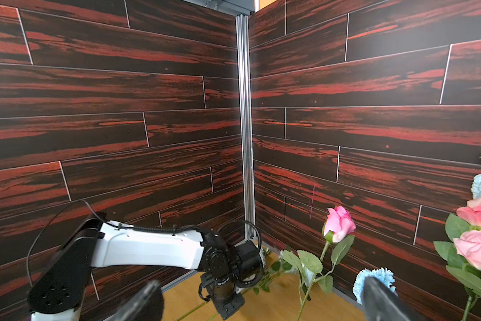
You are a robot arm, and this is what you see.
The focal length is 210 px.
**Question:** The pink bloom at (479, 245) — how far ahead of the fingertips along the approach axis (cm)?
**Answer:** 16.9

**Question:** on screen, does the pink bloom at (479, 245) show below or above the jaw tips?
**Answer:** above

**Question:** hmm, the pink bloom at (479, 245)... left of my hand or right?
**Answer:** right

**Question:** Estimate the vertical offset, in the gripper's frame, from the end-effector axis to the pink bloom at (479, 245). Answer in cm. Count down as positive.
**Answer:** 14.2

